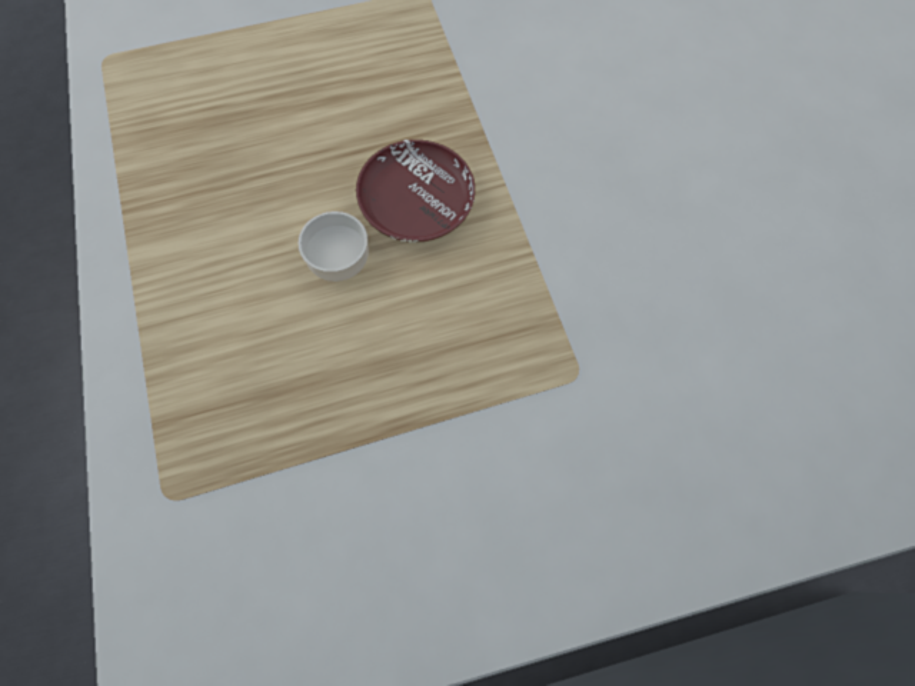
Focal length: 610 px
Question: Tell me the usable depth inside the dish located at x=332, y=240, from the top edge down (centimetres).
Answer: 1.7 cm

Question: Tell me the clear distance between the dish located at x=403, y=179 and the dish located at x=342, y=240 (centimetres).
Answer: 0.7 cm

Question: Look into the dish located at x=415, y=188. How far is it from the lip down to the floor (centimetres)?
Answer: 1.2 cm

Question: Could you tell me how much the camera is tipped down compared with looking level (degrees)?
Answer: 69°

